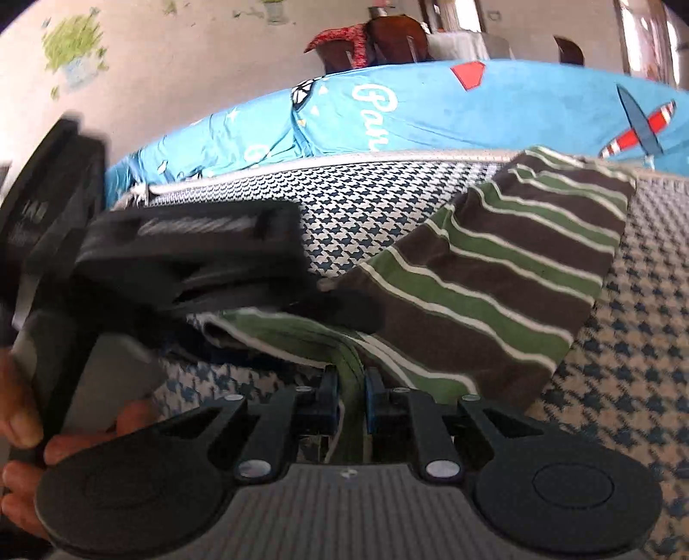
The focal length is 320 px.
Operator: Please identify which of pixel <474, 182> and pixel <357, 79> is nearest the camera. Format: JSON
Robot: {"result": "pixel <474, 182>"}
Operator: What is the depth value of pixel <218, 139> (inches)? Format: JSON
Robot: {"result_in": 26.5}
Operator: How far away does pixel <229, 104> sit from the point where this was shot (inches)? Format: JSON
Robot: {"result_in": 55.3}
